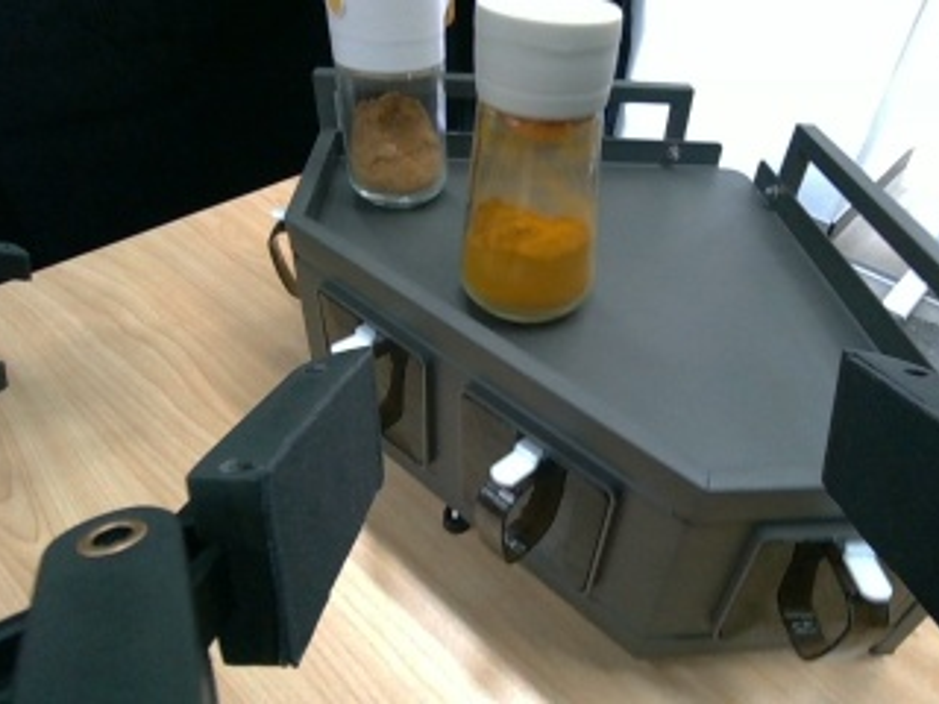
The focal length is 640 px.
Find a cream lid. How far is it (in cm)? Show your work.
Location: (547, 39)
Edges: (476, 60), (614, 60)
Size in pixels = 614 − 476 = 138 px
Physical size ≈ 4.9 cm
Depth = focal length × physical size ÷ size in pixels = 640 × 4.9 ÷ 138 = 22.7 cm
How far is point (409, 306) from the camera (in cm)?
26.9
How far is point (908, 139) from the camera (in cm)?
221.4
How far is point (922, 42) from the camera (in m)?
1.662
